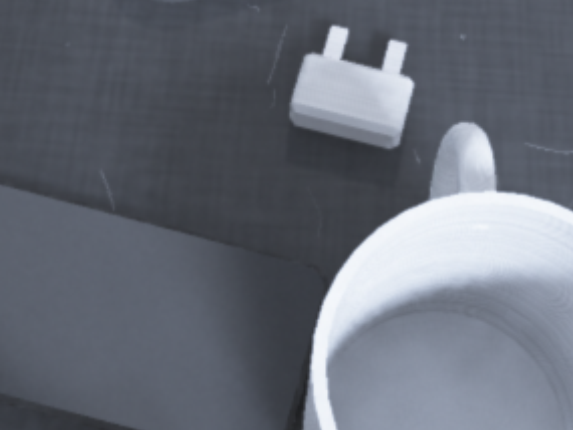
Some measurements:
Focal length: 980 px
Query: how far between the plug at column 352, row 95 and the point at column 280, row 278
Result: 70 millimeters
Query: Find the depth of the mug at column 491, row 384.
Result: 314 millimeters
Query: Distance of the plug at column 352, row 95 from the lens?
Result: 340 millimeters
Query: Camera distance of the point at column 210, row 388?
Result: 310 millimeters
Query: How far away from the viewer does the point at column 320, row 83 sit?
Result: 342 millimeters
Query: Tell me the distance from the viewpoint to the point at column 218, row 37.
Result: 365 millimeters
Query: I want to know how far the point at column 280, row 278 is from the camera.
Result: 323 millimeters
